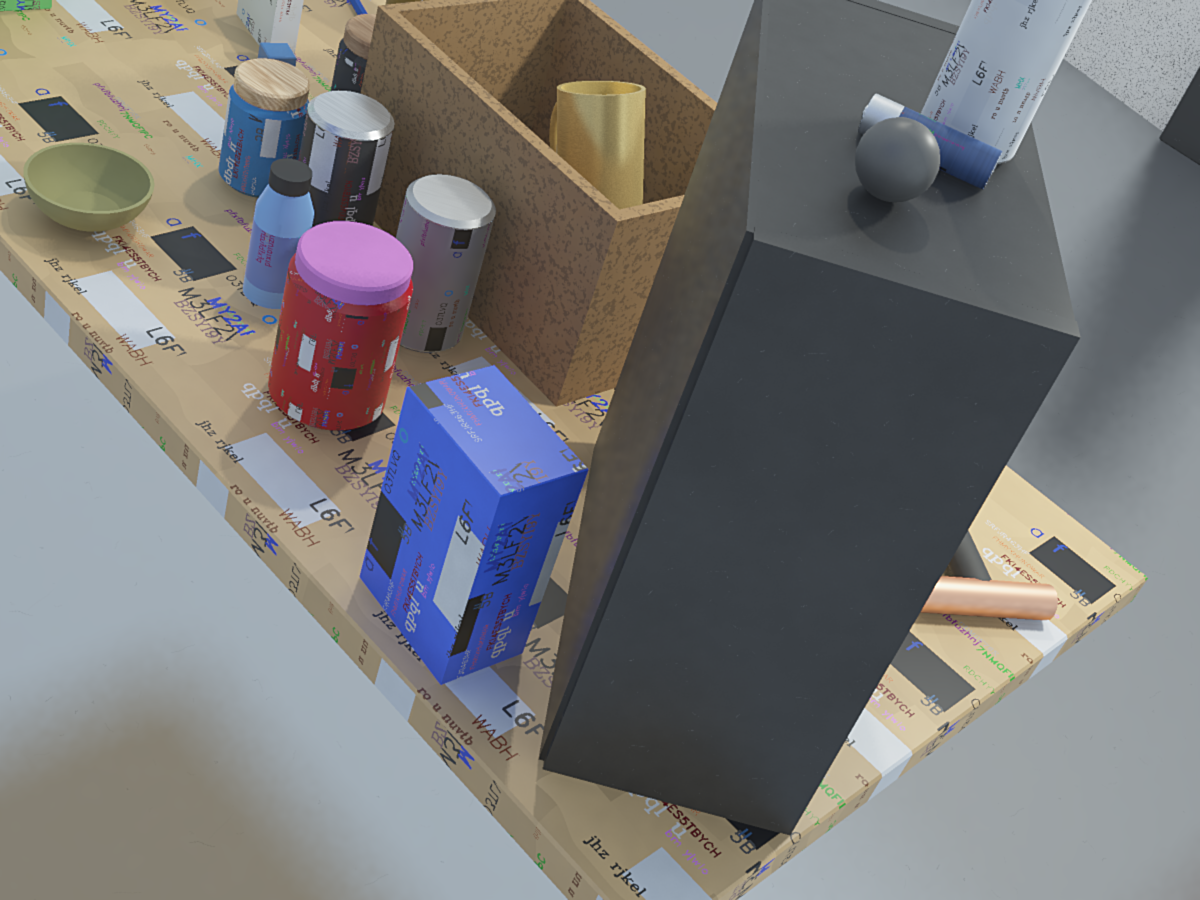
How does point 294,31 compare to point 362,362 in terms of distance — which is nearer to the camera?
point 362,362

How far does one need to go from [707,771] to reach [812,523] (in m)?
0.201

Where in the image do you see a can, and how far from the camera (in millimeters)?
[346, 155], 1197 millimeters

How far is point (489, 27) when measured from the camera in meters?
1.321

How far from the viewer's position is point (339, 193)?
1.218 m

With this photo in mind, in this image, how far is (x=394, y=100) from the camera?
49.63 inches

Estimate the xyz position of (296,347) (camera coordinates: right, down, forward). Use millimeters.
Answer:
(-204, -69, 1075)

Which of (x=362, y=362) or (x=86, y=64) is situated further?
(x=86, y=64)

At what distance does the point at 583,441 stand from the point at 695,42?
7.407 ft

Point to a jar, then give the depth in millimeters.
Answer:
[262, 122], 1255 millimeters

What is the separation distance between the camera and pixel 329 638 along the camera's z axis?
5.991 ft

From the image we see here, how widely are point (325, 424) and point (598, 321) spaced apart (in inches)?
8.37

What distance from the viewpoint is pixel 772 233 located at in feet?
2.346

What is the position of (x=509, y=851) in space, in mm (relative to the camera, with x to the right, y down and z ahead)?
(-95, 421, 1675)

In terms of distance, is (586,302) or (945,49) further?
(586,302)

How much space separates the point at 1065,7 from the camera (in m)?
0.765

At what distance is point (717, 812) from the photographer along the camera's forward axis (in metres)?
0.954

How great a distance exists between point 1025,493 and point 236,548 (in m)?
0.983

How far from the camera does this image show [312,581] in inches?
39.81
